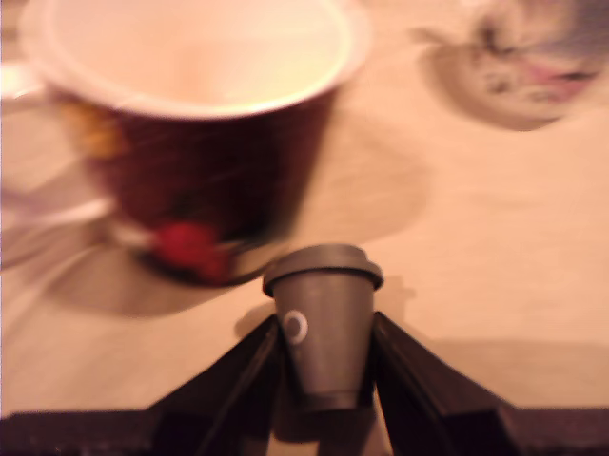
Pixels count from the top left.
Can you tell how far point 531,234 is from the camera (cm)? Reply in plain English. The distance from the camera to point 531,234 is 18.3 centimeters.
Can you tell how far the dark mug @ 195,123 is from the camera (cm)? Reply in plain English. The distance from the camera to the dark mug @ 195,123 is 9.0 centimeters.
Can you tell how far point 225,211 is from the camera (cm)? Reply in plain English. The distance from the camera to point 225,211 is 11.6 centimeters.
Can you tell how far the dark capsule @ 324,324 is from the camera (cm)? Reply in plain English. The distance from the camera to the dark capsule @ 324,324 is 10.6 centimeters.
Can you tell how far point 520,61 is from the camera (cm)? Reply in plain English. The distance from the camera to point 520,61 is 21.9 centimeters.
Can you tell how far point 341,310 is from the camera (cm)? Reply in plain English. The distance from the camera to point 341,310 is 10.7 centimeters.
